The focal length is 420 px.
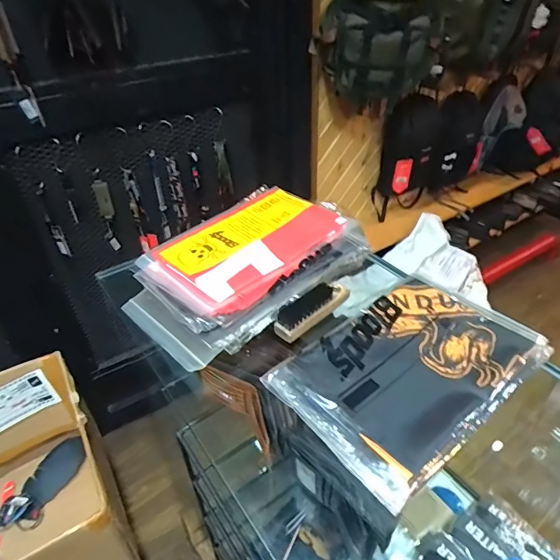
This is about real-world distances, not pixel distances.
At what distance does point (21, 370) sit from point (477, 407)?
1094 millimetres

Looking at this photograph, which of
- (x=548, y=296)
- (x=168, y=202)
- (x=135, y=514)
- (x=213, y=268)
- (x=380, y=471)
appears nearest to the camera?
(x=380, y=471)

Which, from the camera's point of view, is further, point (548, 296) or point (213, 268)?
point (548, 296)

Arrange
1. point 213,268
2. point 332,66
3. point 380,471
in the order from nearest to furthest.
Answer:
point 380,471, point 213,268, point 332,66

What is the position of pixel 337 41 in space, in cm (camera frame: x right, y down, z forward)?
(15.6, -64.4, 114.5)

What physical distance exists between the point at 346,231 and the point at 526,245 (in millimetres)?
2060

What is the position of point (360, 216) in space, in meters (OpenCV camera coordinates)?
(0.363, -0.285, 1.904)

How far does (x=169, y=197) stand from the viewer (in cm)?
131.7

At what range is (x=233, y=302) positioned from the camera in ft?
1.825

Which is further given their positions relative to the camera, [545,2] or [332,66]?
[545,2]

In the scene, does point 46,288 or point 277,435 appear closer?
point 277,435

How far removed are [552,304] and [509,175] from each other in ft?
2.241

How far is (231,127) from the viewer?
129.2cm

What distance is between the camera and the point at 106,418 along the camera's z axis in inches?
68.10

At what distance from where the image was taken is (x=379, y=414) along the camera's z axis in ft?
1.466

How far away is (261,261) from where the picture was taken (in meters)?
0.659

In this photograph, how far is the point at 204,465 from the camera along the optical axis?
902 mm

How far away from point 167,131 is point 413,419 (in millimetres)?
1044

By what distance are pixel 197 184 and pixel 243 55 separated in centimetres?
39.6

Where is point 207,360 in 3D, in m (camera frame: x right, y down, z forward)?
(-0.087, 0.097, 0.511)

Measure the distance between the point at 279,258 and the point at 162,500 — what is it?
50.91 inches

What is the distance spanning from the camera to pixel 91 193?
1159mm

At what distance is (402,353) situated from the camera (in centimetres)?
51.5
